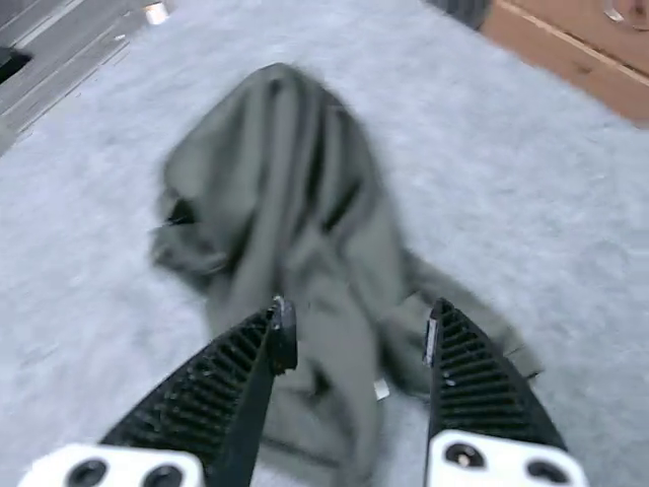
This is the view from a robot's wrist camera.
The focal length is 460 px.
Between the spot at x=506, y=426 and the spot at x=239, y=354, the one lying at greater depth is the spot at x=239, y=354.
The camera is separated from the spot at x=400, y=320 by 27.2 cm.
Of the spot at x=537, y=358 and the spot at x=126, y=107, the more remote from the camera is the spot at x=126, y=107.
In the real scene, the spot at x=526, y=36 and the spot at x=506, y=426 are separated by 91.2 cm, point to point.
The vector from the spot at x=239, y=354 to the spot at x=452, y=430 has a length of 4.9 cm.
